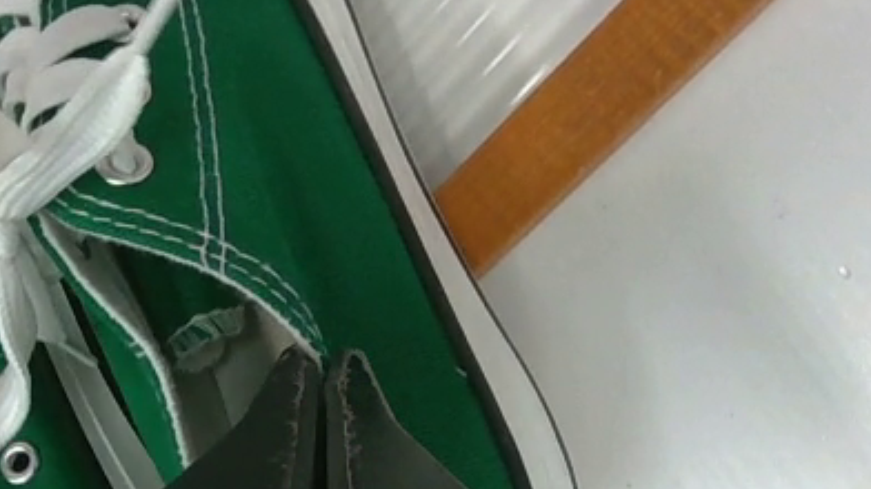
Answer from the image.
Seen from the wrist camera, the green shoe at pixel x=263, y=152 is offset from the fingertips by 1.2 cm left.
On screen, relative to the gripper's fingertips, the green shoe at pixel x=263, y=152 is higher.
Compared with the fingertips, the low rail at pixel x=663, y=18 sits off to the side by 6.8 cm right.
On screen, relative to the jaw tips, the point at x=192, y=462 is lower.
